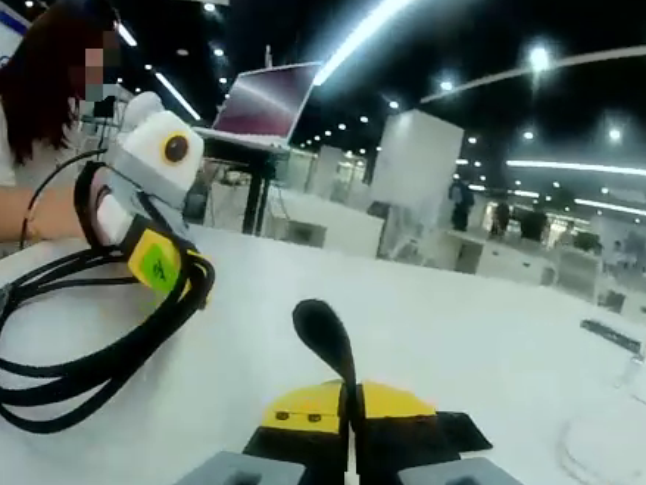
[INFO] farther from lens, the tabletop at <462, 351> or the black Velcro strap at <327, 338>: the tabletop
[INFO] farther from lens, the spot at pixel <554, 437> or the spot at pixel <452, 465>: the spot at pixel <554, 437>
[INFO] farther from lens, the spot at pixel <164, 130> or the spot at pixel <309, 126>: the spot at pixel <309, 126>
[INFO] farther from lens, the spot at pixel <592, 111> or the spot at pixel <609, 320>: the spot at pixel <592, 111>
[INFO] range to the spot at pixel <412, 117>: 167 inches
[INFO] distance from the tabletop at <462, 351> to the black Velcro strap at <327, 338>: 8 inches
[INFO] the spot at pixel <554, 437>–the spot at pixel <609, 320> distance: 22 inches
